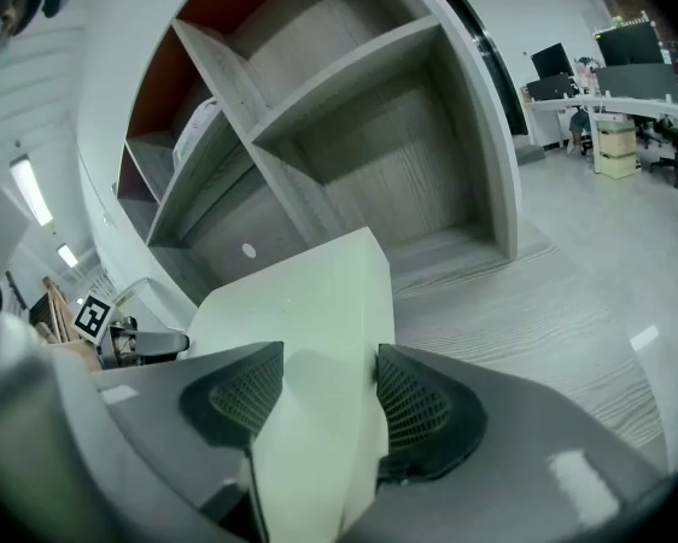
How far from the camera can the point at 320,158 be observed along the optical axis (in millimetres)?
291

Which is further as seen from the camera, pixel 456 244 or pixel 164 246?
pixel 164 246

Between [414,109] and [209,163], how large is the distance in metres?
0.391

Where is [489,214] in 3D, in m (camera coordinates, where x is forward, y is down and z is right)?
(0.213, -0.078, 0.218)

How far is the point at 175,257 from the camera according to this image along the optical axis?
0.527m

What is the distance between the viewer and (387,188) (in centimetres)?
29.9

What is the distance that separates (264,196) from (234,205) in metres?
0.106

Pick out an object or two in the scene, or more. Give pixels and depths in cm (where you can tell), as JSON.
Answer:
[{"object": "open shelf bays", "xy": [350, 117], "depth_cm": 23.6}, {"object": "box", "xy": [300, 301]}]

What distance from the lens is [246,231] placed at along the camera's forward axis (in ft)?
1.470

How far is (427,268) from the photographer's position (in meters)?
0.263

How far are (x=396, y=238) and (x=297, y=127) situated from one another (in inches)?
10.61

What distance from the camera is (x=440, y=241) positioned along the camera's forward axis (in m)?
0.290

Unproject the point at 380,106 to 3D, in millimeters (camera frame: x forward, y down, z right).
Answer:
(215, -253, 68)

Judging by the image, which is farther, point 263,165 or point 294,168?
point 294,168

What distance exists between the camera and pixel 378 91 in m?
0.200

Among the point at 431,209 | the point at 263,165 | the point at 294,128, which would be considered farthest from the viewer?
the point at 431,209

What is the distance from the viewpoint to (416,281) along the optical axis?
0.846 feet

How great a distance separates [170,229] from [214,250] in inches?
7.84
